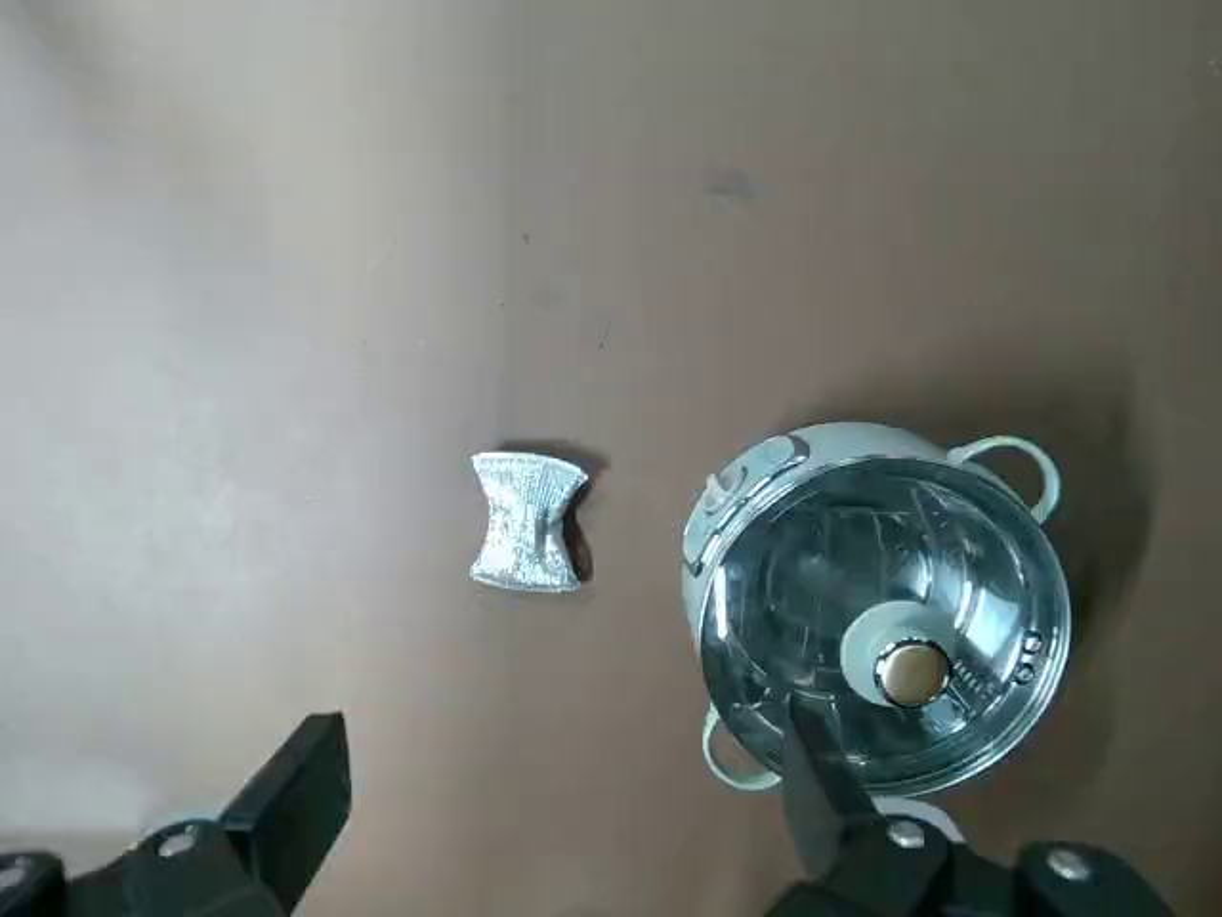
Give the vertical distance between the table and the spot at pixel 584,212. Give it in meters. approximately 0.000 m
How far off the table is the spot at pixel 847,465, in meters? approximately 0.126 m
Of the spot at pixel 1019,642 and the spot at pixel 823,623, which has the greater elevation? the spot at pixel 1019,642
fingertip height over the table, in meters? approximately 0.451 m
